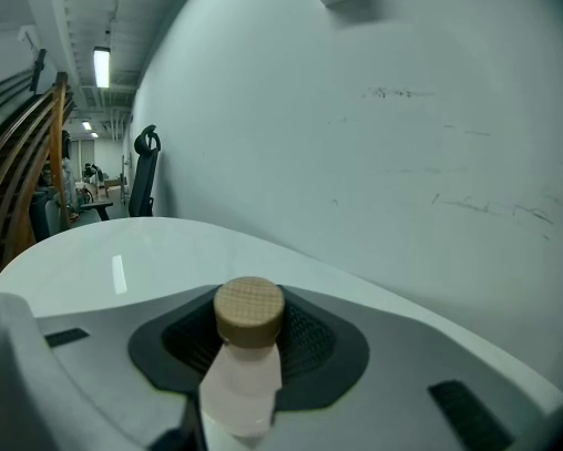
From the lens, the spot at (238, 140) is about 16.6in away.
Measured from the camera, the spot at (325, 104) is 10.4in away.
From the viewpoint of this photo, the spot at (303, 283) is 11.3in away.
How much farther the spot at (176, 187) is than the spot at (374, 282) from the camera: 20.4in.
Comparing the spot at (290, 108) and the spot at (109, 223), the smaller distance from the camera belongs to the spot at (290, 108).
